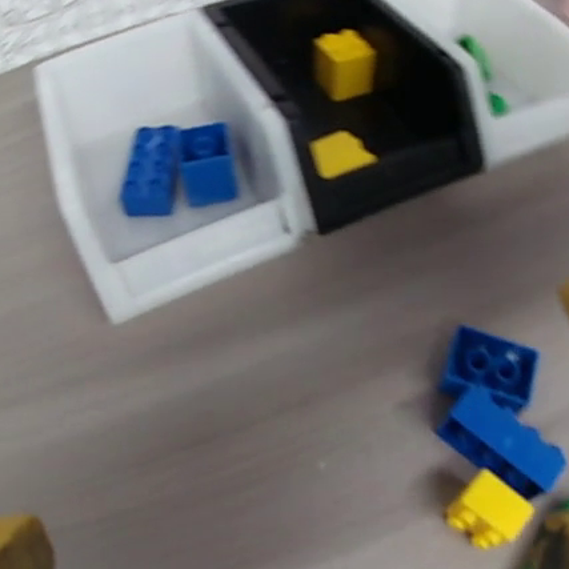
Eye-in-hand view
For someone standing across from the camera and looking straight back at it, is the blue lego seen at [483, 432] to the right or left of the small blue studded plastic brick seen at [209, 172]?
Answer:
Left
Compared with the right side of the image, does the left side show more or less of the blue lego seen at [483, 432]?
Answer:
Less
